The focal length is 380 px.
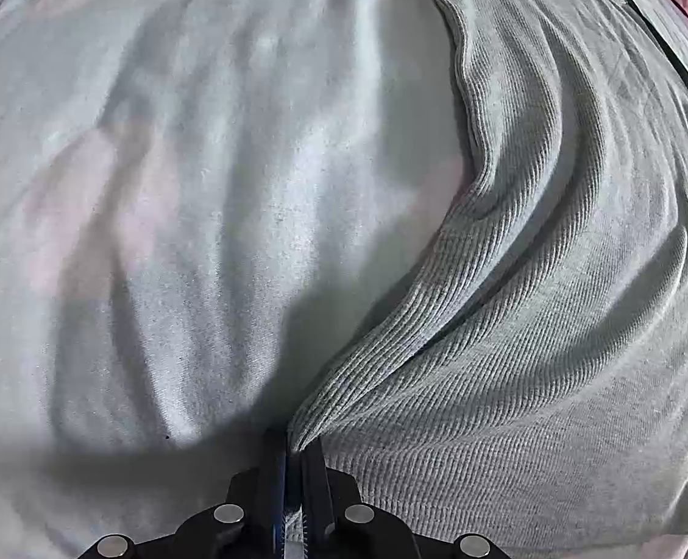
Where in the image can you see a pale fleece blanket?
(142, 235)

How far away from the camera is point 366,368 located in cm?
13.2

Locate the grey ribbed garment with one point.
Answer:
(564, 307)

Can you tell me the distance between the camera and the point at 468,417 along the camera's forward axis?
14.7cm

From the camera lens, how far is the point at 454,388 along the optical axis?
0.486ft

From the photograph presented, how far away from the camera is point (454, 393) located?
148 millimetres
